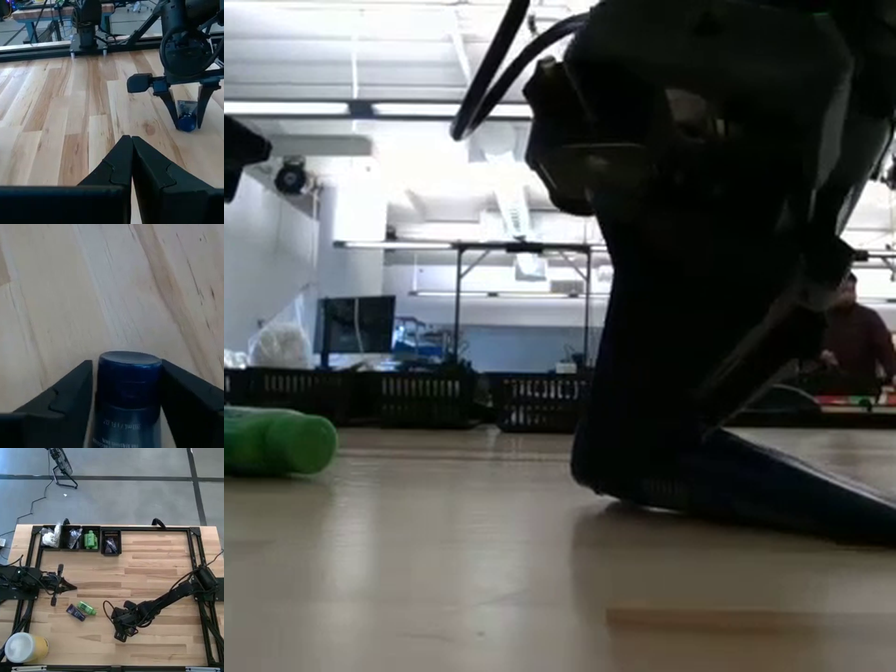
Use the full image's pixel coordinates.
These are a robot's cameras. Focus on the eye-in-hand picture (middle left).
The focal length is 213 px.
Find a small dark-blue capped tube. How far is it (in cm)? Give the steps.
Pixel: (127, 389)
Edge pixels: (96, 398), (160, 400)
Span in pixels = sqrt((160 - 96)^2 + (400 - 398)^2) = 64 px
Real span ≈ 2.8 cm
Depth = focal length * real span / span in pixels = 213 * 2.8 / 64 = 9.3 cm
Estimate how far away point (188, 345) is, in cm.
11.0
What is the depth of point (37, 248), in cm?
13.5
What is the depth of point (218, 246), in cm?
11.2
